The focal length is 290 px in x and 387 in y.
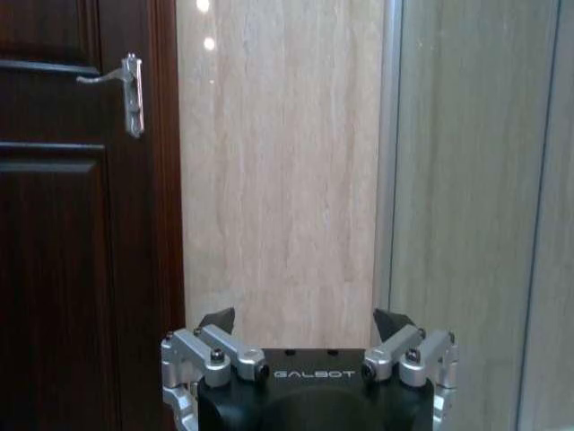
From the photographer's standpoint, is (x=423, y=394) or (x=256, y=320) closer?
(x=423, y=394)

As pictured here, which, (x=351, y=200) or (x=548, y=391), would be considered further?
(x=351, y=200)

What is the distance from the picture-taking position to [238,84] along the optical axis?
693mm

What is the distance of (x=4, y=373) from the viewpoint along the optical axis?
73.8 centimetres

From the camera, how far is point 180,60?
0.659 meters

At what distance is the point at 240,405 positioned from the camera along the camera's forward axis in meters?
0.119

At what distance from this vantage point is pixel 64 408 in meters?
0.781

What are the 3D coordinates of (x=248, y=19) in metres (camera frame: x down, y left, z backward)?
(-0.355, 0.099, -0.685)

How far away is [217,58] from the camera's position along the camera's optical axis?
67.7 cm

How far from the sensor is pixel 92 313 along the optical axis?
30.22 inches

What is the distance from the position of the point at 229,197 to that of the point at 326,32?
0.393 meters

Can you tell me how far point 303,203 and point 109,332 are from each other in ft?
1.914

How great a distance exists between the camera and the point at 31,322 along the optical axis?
73.9cm

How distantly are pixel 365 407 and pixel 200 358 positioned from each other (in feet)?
0.243

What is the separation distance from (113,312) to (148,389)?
190 mm

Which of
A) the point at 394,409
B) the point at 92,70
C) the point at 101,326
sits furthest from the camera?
the point at 101,326

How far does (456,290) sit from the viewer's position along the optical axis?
0.586 m

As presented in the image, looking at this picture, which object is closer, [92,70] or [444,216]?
[444,216]

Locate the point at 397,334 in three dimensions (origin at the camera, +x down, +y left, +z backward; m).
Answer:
(0.046, -0.058, -0.157)

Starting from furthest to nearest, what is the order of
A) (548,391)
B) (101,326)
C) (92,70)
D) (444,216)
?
(101,326) → (92,70) → (444,216) → (548,391)

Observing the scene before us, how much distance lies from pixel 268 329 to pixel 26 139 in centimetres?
68.0

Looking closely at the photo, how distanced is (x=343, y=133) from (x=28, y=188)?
78.8 cm

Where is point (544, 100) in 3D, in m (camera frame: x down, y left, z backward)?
(-0.132, -0.370, -0.425)
